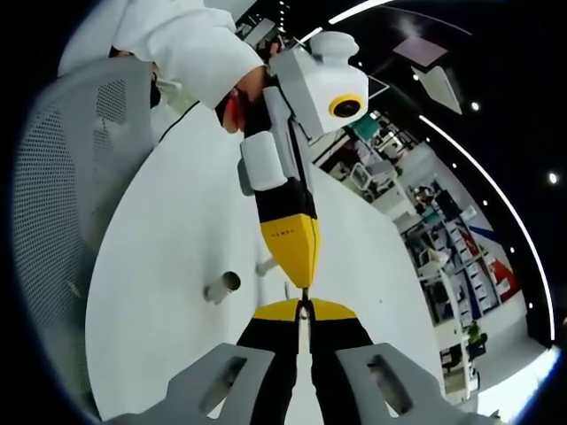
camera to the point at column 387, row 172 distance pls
about 317.2 centimeters

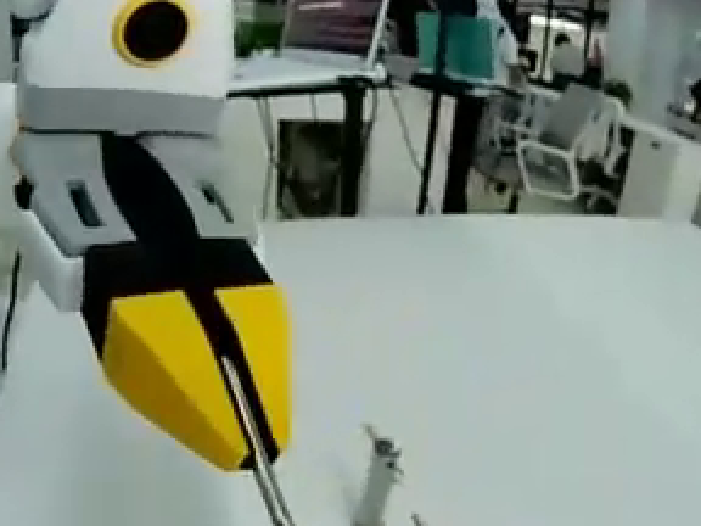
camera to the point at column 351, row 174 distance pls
about 96.4 centimeters

